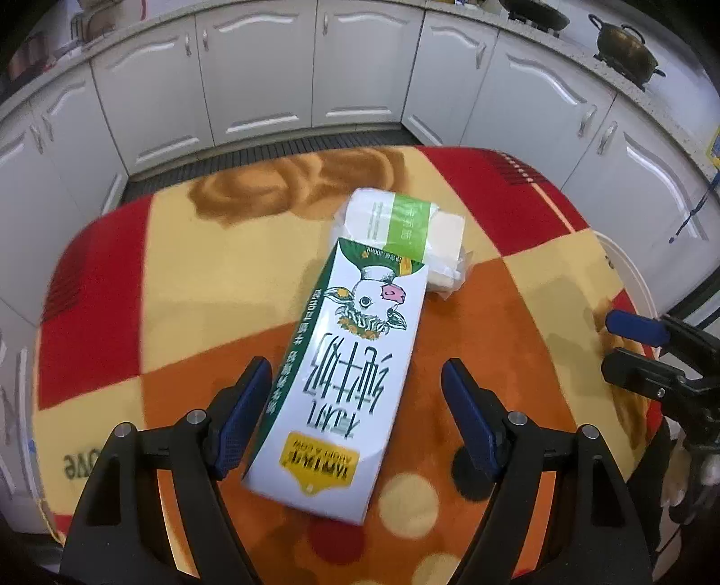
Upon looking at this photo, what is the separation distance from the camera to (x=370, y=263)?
0.128 m

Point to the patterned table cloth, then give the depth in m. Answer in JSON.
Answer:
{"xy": [216, 279], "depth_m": 0.159}

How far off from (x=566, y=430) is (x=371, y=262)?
0.555 ft

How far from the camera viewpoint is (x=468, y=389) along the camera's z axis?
0.292ft

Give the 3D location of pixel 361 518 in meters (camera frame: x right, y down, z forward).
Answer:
(0.002, 0.082, 0.077)

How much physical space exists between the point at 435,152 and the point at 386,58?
1.095m

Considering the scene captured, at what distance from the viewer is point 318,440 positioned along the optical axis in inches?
3.49

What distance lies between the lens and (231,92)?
2.693ft

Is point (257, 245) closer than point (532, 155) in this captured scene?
Yes

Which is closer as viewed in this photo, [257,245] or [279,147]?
[257,245]

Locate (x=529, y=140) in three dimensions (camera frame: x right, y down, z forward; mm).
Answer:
(521, -464, 619)

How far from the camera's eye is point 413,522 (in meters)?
0.101

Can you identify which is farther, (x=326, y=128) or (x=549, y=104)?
(x=326, y=128)

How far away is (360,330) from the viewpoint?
0.111 m

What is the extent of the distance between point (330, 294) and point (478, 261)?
4.87 inches

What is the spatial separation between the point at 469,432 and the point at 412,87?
141.4 centimetres

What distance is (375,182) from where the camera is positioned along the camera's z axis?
218mm

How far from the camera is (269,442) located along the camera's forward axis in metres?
0.086
